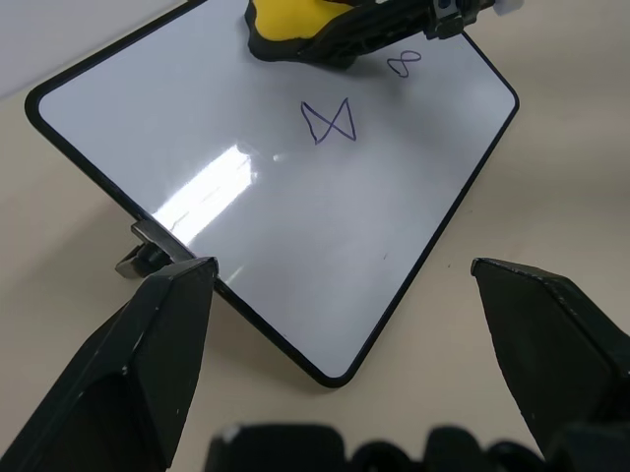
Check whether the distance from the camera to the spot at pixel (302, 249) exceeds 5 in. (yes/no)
Yes
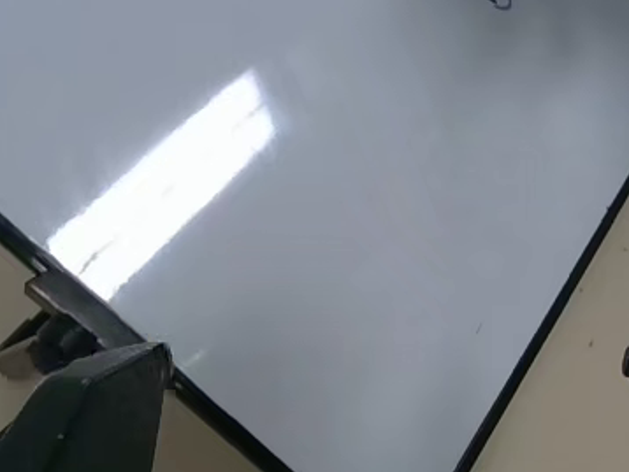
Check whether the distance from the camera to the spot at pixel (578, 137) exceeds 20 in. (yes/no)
No
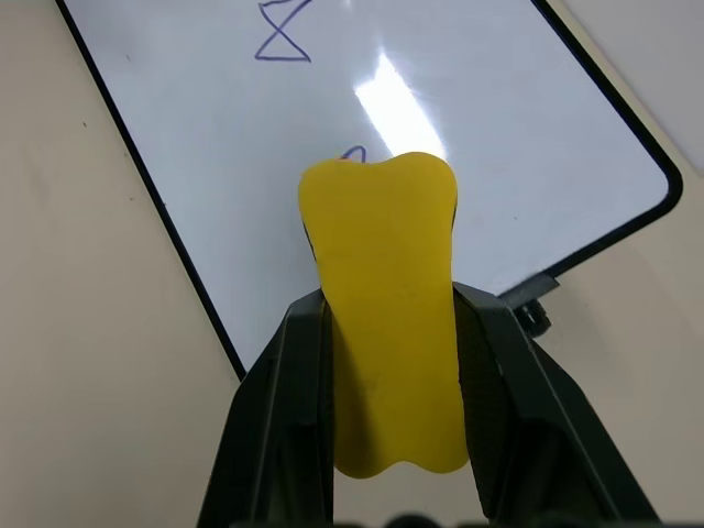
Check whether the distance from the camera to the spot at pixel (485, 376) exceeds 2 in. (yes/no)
Yes
